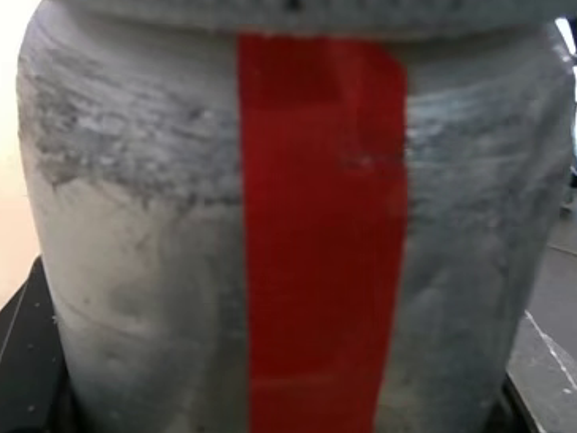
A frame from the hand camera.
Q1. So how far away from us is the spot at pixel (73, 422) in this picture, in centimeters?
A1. 6.1cm

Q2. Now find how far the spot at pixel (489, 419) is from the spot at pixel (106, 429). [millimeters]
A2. 37mm

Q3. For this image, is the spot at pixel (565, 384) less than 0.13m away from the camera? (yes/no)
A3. yes

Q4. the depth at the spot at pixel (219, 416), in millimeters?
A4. 56mm

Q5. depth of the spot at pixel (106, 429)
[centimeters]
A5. 6.0cm

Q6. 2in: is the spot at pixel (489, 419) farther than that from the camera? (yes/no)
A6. yes

